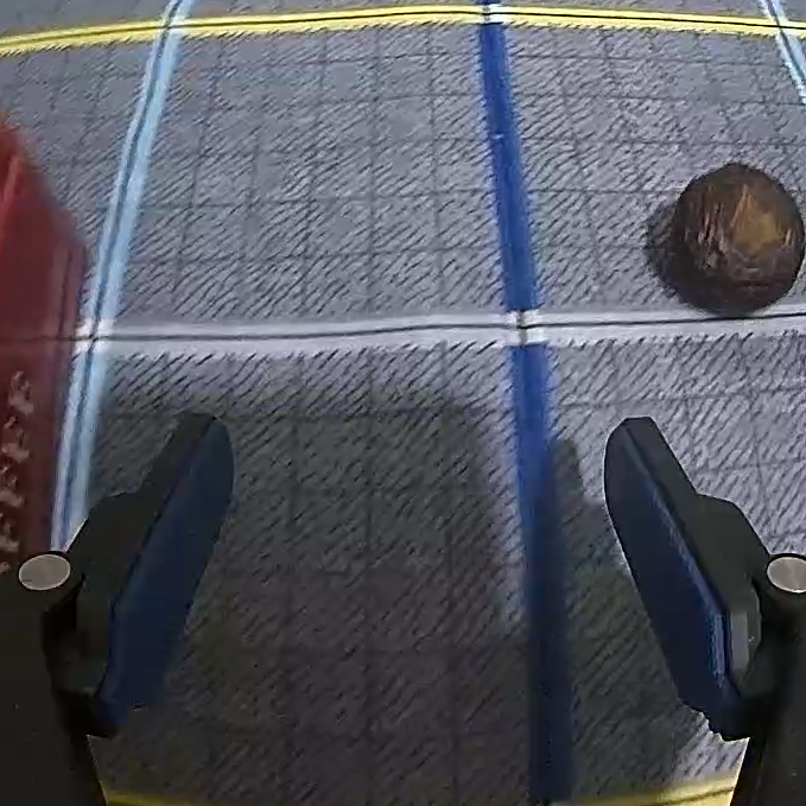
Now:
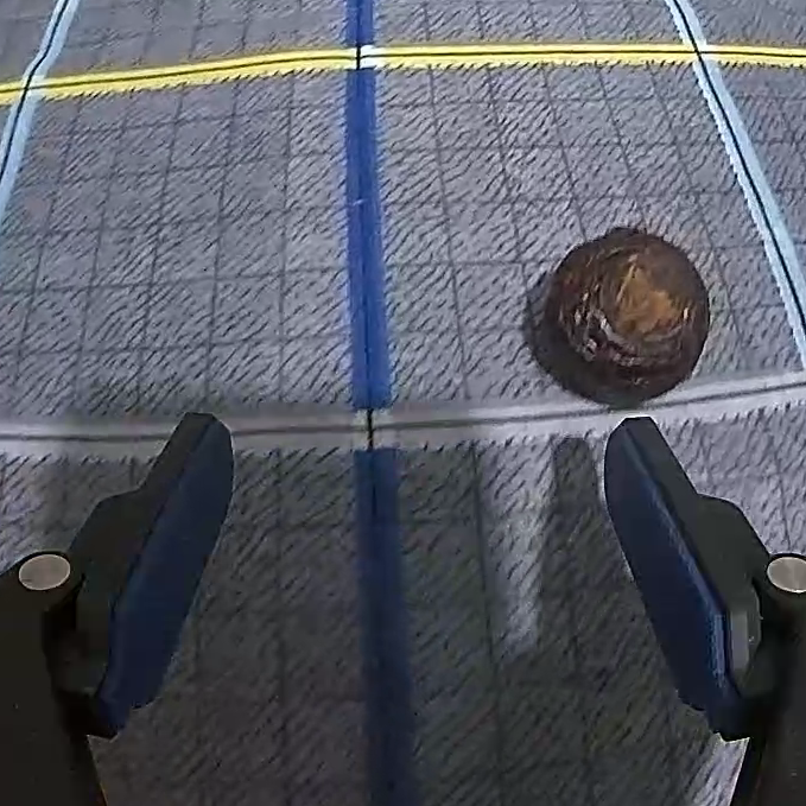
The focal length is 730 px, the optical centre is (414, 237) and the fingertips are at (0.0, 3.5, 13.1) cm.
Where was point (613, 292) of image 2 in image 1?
[729, 216]
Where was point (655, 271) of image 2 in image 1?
[763, 200]
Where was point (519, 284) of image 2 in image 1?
[641, 211]
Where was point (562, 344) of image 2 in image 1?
[684, 260]
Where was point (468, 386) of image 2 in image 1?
[604, 293]
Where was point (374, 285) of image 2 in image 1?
[517, 206]
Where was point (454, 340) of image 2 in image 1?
[590, 254]
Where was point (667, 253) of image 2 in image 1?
[772, 187]
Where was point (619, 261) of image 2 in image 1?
[733, 190]
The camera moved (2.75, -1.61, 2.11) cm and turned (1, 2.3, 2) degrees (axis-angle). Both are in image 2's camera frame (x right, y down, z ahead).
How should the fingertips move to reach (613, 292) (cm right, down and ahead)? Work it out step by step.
Same point in image 1: (729, 216)
Lens distortion: too large to triangulate
Depth ≈ 13.7 cm
Right of the camera = (x - centre x) * depth / focal length = (613 - 414) * 13.7 / 730 = 3.7 cm
Down from the camera = (y - centre y) * depth / focal length = (292 - 237) * 13.7 / 730 = 1.0 cm
From the fingertips = (right, down, depth) - fingertips = (3.7, 1.0, 13.7) - (0.0, 3.5, 13.1) = (3.7, -2.5, 0.6) cm
Between the fingers? no
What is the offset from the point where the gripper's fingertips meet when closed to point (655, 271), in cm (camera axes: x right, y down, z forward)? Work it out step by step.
Same point in image 1: (763, 200)
Lens distortion: too large to triangulate
Depth ≈ 13.9 cm
Right of the camera ≈ 4.8 cm
Down from the camera ≈ 0.7 cm
From the fingertips = (right, down, depth) - fingertips = (4.8, 0.7, 13.9) - (0.0, 3.5, 13.1) = (4.8, -2.8, 0.8) cm
Between the fingers? no
